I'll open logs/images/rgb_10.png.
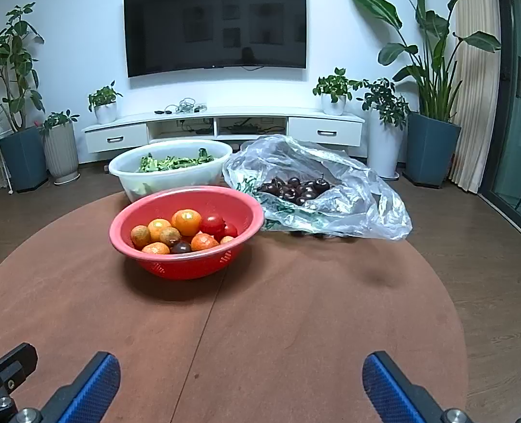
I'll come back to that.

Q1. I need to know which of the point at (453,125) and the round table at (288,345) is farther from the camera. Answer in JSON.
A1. {"value": "point at (453,125)"}

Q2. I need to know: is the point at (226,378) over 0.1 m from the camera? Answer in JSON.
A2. {"value": true}

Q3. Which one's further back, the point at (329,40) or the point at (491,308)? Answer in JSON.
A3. {"value": "point at (329,40)"}

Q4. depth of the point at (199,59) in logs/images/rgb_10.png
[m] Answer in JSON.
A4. {"value_m": 2.00}

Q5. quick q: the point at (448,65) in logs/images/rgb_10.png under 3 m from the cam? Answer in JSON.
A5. {"value": true}

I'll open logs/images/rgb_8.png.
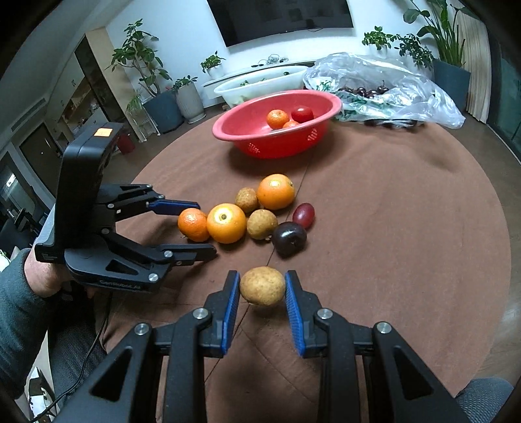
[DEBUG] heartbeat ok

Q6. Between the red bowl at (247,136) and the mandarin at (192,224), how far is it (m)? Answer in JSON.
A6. {"value_m": 0.11}

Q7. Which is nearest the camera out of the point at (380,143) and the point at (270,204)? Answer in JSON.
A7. {"value": "point at (270,204)"}

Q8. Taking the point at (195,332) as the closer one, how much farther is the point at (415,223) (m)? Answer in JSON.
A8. {"value_m": 0.08}

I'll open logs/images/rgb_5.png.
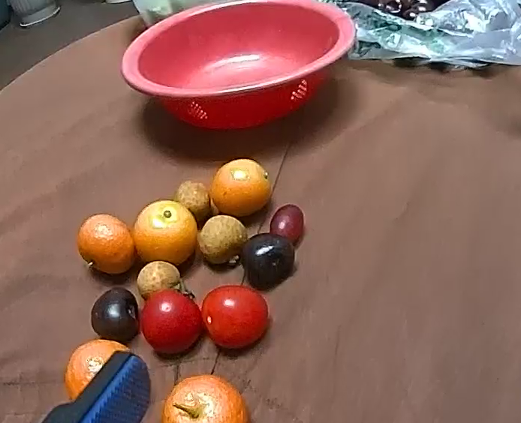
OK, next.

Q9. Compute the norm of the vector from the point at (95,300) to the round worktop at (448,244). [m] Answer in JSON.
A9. {"value_m": 0.22}

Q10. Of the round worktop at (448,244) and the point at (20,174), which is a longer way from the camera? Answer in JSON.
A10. {"value": "point at (20,174)"}

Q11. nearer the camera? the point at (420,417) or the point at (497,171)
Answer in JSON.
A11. {"value": "point at (420,417)"}

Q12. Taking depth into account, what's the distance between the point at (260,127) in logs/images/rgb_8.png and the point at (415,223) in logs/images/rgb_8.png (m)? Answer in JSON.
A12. {"value_m": 0.29}

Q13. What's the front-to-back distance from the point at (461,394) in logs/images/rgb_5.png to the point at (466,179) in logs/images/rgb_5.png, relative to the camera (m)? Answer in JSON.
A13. {"value_m": 0.10}

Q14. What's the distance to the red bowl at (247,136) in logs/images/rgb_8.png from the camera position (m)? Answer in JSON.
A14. {"value_m": 0.21}

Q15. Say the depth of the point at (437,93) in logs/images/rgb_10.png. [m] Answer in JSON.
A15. {"value_m": 1.76}

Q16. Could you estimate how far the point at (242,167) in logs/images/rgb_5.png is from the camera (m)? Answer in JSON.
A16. {"value_m": 0.28}

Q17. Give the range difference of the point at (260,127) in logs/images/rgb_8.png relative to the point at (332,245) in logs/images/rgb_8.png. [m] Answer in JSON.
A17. {"value_m": 0.17}

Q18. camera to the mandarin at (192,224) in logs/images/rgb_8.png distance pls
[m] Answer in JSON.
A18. {"value_m": 0.19}

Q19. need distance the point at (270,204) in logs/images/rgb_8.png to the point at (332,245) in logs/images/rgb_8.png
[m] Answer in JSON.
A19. {"value_m": 0.07}

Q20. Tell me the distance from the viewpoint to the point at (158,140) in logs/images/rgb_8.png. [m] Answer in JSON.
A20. {"value_m": 2.17}

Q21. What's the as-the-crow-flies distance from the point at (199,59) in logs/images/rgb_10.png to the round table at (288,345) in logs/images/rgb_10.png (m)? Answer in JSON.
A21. {"value_m": 2.22}

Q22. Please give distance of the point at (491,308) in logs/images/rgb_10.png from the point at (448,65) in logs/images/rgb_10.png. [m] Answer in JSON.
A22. {"value_m": 1.68}

